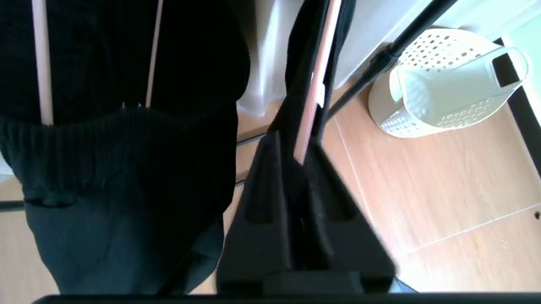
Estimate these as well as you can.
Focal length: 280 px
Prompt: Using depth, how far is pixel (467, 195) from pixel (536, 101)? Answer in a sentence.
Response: I'd say 0.495 metres.

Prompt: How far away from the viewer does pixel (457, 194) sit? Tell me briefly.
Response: Maybe 1.234 metres.

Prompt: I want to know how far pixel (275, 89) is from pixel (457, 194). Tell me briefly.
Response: Straight line: 0.953 metres.

